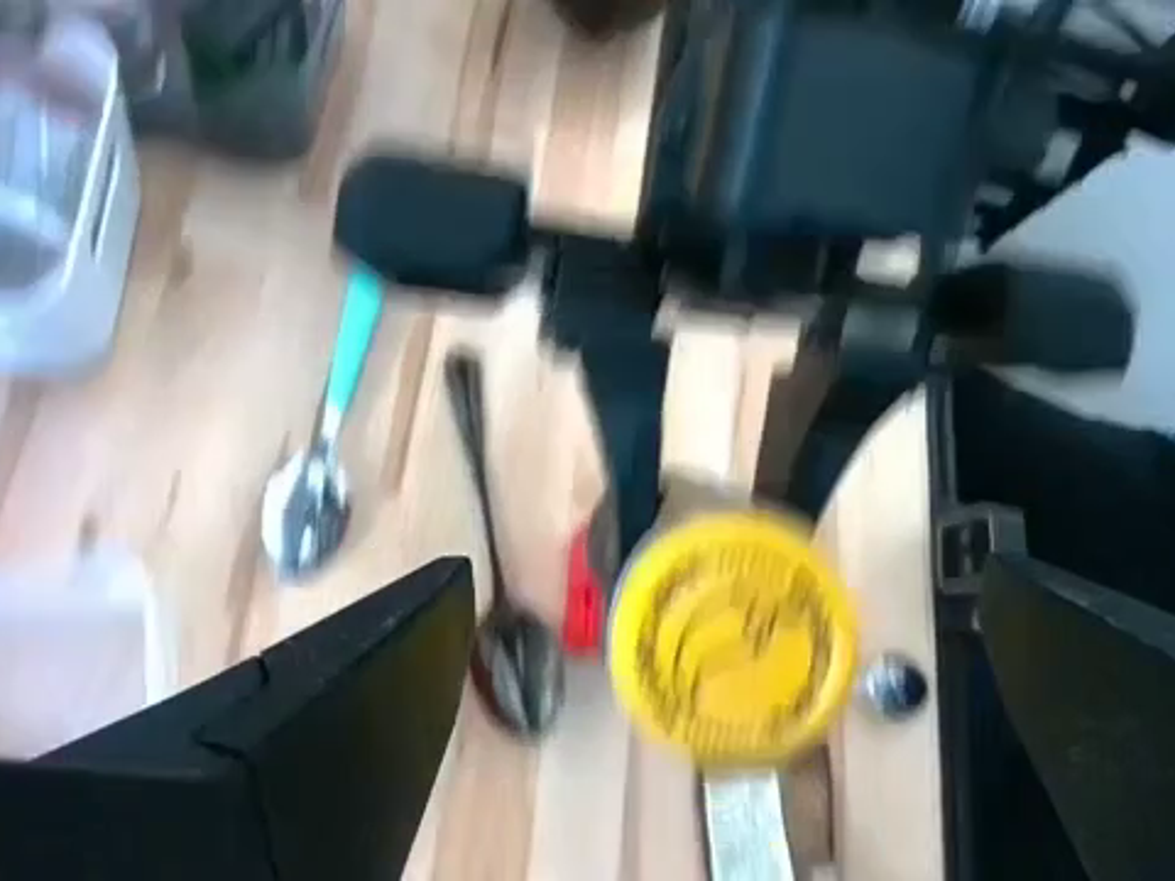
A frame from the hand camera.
In a depth map coloured red for near and blue for far, would the teal-handled spoon seen at (304,510) be redder than the yellow lid seen at (735,615)?
no
If a second camera were placed far out along the first camera's view direction, facing back at it, which object would it see as closer, the yellow lid seen at (735,615) or the teal-handled spoon seen at (304,510)?
the teal-handled spoon
Which way, left or right in the camera's view, would the teal-handled spoon seen at (304,510) move if kicked on the side turned toward the yellow lid seen at (735,615)?
left
